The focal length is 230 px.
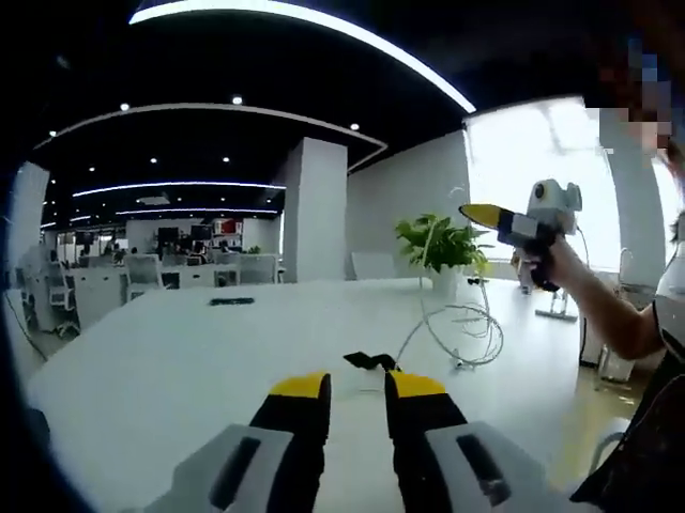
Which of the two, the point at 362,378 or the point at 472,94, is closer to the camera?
the point at 362,378

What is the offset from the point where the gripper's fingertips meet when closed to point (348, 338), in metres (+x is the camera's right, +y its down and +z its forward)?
(-0.006, 0.080, 0.296)

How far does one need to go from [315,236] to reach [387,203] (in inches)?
48.62

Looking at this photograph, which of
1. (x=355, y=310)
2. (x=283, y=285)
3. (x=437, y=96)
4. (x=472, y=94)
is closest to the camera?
(x=355, y=310)

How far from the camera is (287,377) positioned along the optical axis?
0.830ft

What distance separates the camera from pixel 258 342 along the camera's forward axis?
0.362 meters

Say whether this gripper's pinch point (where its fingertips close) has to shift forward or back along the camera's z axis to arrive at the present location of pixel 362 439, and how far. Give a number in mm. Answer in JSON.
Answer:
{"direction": "forward", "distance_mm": 25}

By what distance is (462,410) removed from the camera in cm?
18.3

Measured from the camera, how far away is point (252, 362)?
277mm

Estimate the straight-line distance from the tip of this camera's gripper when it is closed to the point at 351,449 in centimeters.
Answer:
9.3

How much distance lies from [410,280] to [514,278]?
1.328 meters

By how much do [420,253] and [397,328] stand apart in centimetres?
58.1

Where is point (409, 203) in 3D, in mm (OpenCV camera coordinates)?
(793, -936, 3006)

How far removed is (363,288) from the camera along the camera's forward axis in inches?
41.05

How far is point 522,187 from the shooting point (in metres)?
1.719

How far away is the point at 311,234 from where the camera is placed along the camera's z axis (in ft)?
9.877

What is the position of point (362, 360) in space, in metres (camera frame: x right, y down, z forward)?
(0.014, 0.136, 0.321)

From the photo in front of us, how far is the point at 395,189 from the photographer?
3205 millimetres

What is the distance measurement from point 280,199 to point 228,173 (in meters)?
1.413

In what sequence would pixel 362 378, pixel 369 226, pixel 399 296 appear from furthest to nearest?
1. pixel 369 226
2. pixel 399 296
3. pixel 362 378

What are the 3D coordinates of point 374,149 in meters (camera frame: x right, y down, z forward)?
(0.347, -1.983, 3.305)

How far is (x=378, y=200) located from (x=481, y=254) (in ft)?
9.226

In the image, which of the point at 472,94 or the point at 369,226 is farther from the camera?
the point at 369,226

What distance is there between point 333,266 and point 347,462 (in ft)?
10.245

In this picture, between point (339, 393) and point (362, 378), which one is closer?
point (339, 393)

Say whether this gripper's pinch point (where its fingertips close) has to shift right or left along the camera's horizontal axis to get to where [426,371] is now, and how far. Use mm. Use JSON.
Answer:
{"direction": "right", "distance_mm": 106}

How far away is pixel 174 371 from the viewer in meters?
0.192
